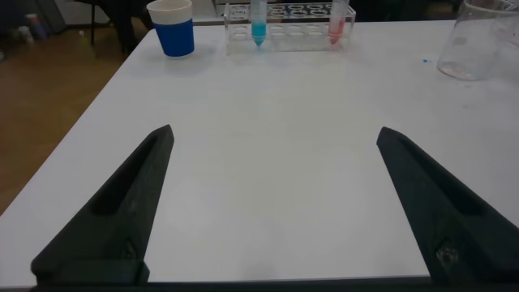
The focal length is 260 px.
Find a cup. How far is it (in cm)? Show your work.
Pixel: (170, 20)
Opposite edges: (156, 29), (192, 27)
Size in the image = sqrt((192 - 156)**2 + (29 - 27)**2) = 36 px
Real size ~ 6.3 cm
Distance from the camera = focal length * real size / size in the image = 260 * 6.3 / 36 = 45.5 cm
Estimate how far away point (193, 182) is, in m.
0.284
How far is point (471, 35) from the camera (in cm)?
38.3
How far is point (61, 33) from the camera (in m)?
2.642
